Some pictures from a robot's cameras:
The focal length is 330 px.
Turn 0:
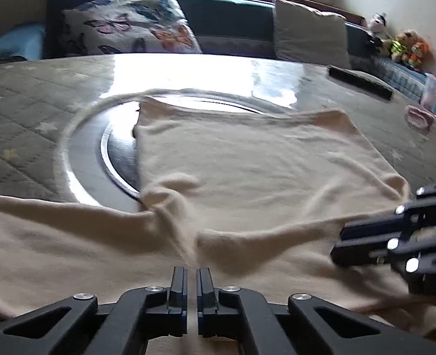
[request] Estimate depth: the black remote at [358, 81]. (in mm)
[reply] ~666 mm.
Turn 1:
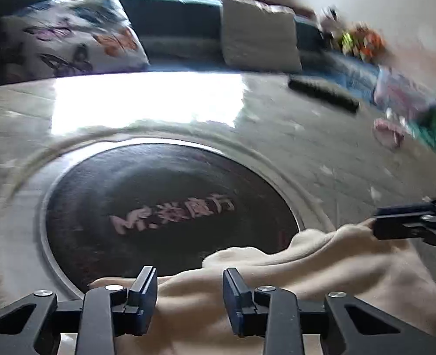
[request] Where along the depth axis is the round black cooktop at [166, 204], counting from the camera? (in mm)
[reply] ~285 mm.
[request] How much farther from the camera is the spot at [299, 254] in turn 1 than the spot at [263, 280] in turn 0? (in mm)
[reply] 35 mm.
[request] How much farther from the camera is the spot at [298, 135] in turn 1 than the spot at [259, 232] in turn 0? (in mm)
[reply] 250 mm.
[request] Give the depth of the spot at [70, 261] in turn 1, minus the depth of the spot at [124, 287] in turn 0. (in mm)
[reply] 37 mm.
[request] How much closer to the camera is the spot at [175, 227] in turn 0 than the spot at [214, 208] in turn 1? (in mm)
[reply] 90 mm.
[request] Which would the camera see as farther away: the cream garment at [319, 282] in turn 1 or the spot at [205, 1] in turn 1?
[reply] The spot at [205, 1] in turn 1.
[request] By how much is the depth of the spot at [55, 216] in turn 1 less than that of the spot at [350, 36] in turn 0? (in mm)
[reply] 1873 mm.
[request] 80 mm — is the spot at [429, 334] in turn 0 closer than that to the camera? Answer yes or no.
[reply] No.
